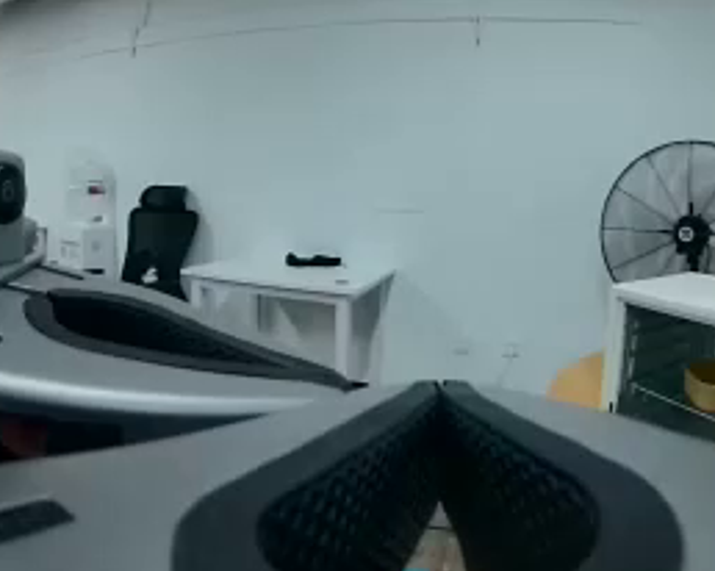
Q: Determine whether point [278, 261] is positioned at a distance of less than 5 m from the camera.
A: yep
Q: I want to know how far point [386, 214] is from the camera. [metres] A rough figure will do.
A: about 2.27 m
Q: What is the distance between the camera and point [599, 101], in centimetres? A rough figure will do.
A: about 176 cm
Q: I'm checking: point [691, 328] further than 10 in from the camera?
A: yep
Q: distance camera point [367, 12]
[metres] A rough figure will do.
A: about 2.10 m
